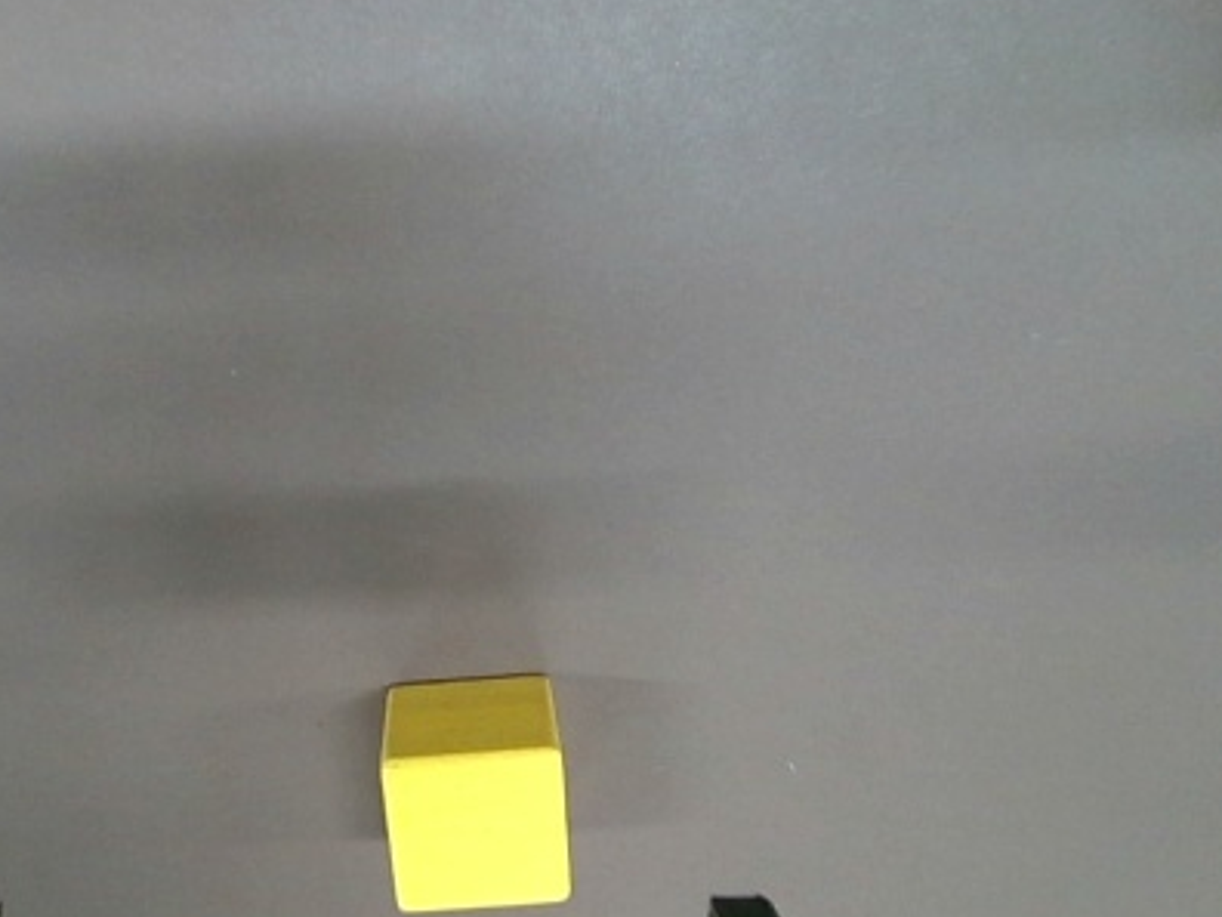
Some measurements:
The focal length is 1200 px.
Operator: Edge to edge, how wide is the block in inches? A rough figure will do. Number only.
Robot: 2
